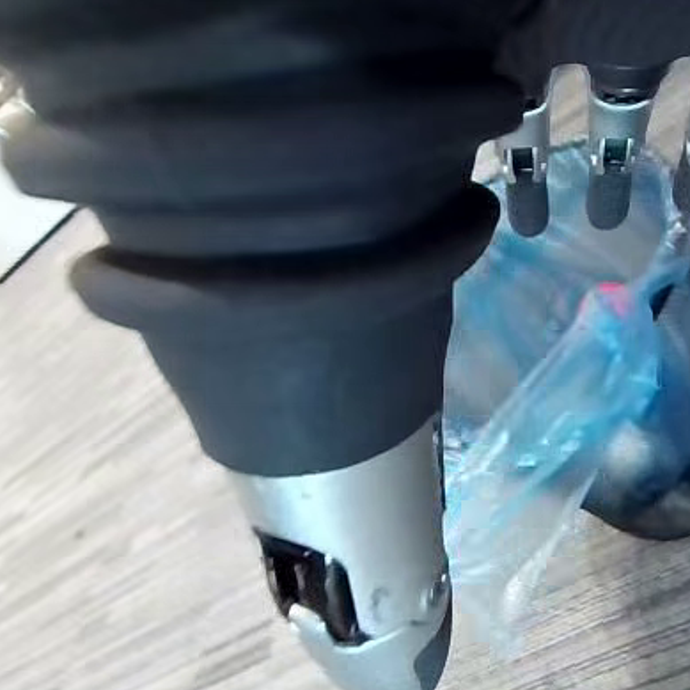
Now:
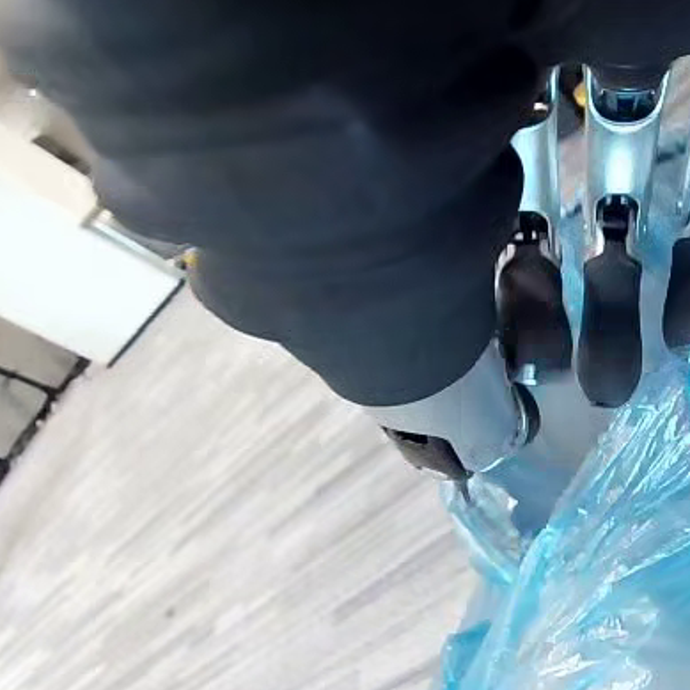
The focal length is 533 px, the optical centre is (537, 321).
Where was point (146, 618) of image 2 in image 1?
[53, 538]
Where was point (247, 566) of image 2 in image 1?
[165, 491]
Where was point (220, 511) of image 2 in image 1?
[135, 438]
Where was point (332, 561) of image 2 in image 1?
hidden
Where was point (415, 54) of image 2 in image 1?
on the gripper
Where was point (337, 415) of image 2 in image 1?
hidden
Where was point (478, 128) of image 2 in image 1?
on the gripper
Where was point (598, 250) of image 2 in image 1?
moved
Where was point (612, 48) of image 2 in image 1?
on the gripper
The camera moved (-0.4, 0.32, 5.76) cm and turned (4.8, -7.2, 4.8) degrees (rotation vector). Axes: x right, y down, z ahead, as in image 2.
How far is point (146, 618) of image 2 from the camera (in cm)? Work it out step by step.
In image 1: (53, 538)
Lens distortion: too large to triangulate
Depth by eye ≈ 103.3 cm
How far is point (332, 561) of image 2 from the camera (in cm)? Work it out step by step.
In image 1: hidden, so can't triangulate
Depth by eye ≈ 75.0 cm
